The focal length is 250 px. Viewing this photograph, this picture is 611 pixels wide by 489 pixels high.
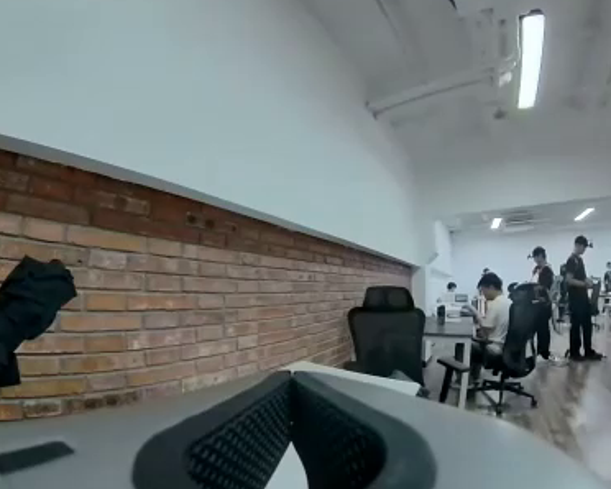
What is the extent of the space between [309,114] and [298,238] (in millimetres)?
674

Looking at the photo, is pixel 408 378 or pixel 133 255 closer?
pixel 133 255

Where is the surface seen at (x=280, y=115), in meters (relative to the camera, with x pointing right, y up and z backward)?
(-0.112, 0.580, -1.037)

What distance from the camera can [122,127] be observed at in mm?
517

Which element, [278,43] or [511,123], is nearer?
[278,43]

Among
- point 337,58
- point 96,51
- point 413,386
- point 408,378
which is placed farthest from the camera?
point 337,58

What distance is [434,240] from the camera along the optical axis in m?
3.073

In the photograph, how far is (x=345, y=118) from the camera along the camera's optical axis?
5.269 ft

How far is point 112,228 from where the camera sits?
1.984 ft

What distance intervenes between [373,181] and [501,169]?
2037mm

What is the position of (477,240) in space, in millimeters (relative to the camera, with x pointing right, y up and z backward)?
(3704, 87, -4784)

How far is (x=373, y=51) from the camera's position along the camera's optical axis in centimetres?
177.6

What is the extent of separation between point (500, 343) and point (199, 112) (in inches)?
105.33

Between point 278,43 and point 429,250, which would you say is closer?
point 278,43

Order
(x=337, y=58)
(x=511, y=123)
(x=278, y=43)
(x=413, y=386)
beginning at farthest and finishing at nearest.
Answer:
(x=511, y=123) > (x=337, y=58) > (x=278, y=43) > (x=413, y=386)

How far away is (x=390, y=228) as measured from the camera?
2.100 metres

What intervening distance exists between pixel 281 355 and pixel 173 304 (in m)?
0.595

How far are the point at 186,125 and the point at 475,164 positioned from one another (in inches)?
131.76

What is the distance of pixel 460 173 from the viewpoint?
2.867 meters

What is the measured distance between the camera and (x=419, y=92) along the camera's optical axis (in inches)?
70.41

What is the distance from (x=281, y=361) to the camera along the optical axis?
43.88 inches

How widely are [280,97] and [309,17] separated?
3.204 feet

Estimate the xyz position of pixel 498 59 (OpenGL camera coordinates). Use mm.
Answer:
(1460, 1382, -1341)
